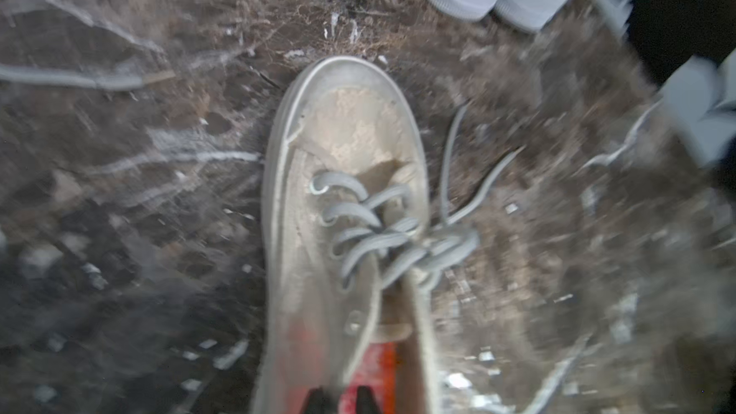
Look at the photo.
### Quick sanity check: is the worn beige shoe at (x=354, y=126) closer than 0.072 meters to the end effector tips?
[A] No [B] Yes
A

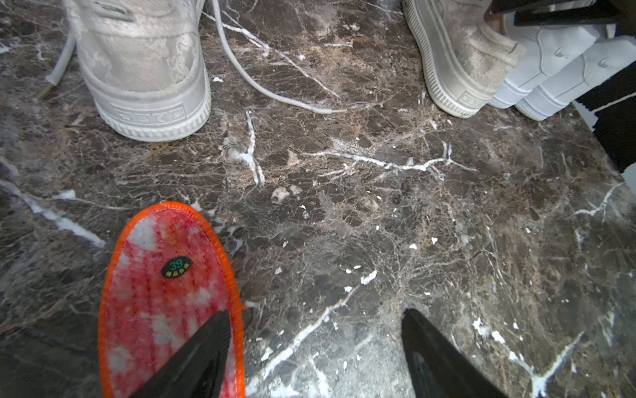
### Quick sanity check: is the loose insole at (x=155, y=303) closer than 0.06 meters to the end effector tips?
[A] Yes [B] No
B

